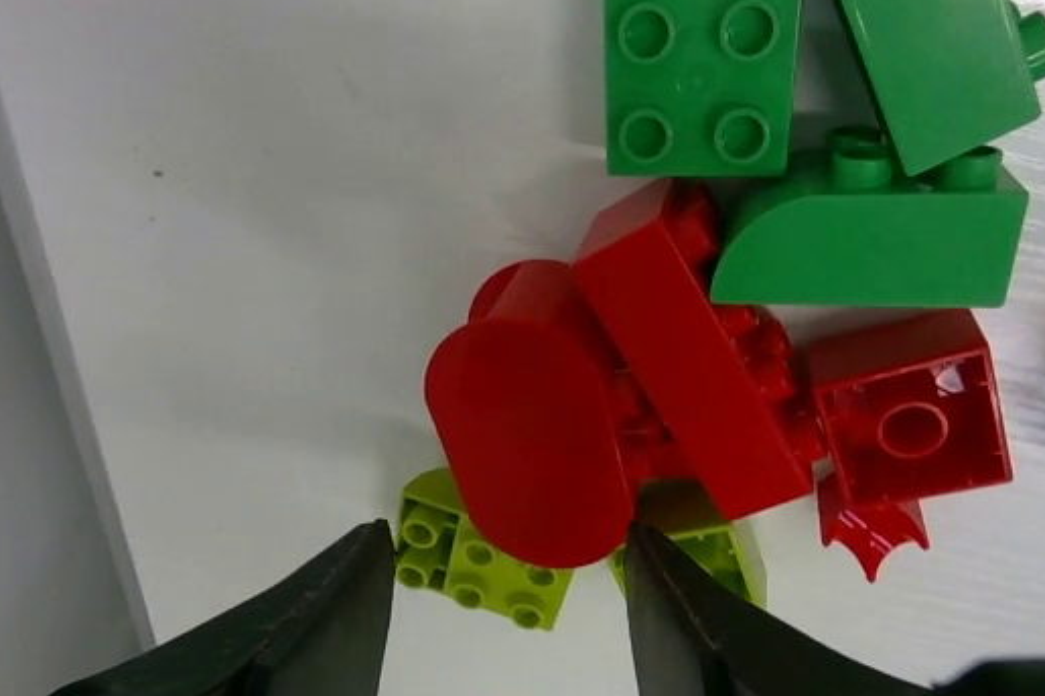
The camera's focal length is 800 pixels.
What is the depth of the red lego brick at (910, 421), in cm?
15.9
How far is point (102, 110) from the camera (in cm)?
18.1
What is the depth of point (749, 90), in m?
0.129
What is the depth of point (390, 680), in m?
0.274
